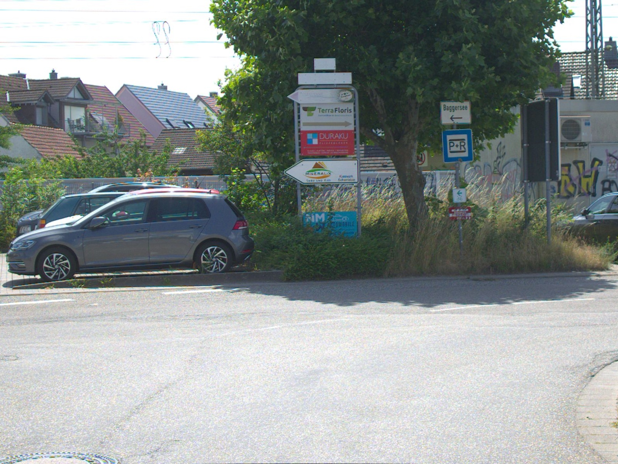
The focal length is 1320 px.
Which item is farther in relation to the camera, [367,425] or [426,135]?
[426,135]

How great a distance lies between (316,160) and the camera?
934 inches

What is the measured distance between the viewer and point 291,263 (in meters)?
22.8

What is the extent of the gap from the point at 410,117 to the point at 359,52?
175 centimetres

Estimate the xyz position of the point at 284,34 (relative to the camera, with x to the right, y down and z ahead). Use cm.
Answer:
(-44, -359, 2425)

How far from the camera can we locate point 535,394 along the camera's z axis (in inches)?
422

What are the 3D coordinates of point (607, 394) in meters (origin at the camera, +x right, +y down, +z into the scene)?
(2.43, 1.31, 10.82)

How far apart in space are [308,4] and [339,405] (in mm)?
15093

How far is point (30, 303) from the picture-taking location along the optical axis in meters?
19.6

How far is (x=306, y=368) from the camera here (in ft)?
39.9

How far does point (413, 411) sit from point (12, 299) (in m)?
11.8

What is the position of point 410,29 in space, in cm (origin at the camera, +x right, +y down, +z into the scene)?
(207, -412, 2711)

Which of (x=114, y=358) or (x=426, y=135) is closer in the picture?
(x=114, y=358)

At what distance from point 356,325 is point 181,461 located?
28.2 feet

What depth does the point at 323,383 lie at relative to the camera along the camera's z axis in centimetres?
1115

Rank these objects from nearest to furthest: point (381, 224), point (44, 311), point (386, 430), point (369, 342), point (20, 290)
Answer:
point (386, 430) → point (369, 342) → point (44, 311) → point (20, 290) → point (381, 224)

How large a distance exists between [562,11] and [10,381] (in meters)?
15.2

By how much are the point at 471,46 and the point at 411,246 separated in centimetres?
365

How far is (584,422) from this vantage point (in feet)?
30.8

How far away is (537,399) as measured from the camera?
10440mm

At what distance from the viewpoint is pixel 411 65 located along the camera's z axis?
23111 mm

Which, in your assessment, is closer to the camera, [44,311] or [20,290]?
[44,311]

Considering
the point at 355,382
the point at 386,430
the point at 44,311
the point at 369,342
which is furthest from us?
the point at 44,311
